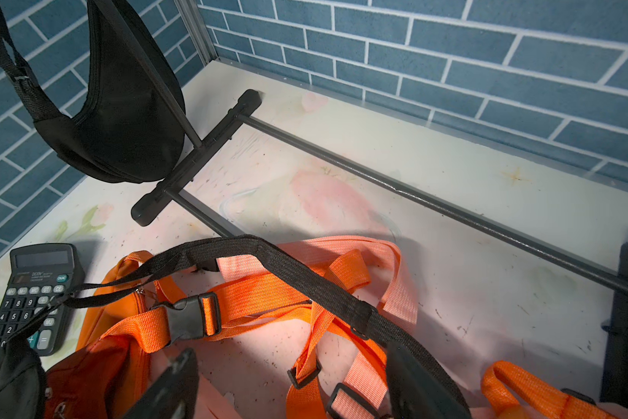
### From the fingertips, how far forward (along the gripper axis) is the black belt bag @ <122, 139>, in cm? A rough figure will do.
32 centimetres

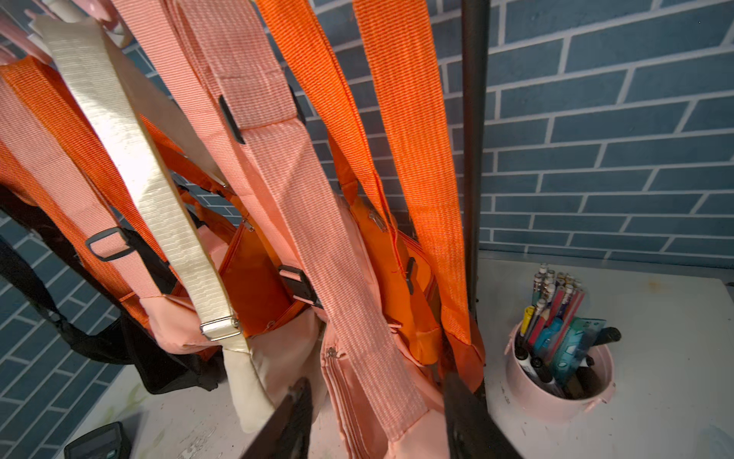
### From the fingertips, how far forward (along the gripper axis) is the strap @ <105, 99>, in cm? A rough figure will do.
15 centimetres

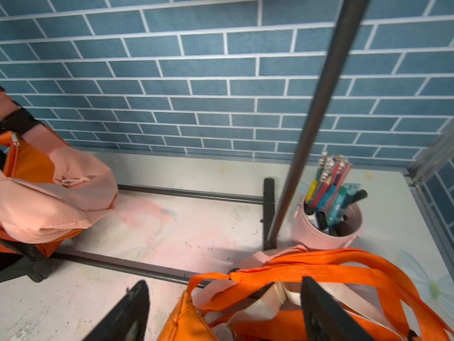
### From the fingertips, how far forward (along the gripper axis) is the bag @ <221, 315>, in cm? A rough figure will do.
12 centimetres

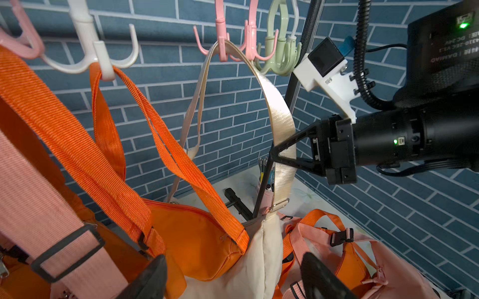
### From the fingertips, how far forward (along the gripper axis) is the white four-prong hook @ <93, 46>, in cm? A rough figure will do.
12 centimetres

